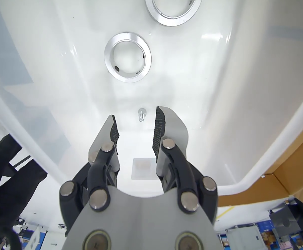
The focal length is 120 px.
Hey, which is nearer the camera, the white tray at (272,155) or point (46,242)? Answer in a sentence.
The white tray at (272,155) is closer.
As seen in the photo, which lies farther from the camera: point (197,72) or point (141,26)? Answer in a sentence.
My answer is point (197,72).
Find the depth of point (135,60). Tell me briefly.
Depth: 13.3 cm.
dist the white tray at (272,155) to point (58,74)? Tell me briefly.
approx 22.3 cm
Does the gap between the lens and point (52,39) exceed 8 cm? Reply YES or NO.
YES.
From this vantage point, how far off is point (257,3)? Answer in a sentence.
It's about 10.0 cm away.
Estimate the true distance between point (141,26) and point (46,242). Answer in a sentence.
It's about 718.7 cm.
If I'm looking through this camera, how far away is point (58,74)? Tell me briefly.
Close to 12.6 cm.
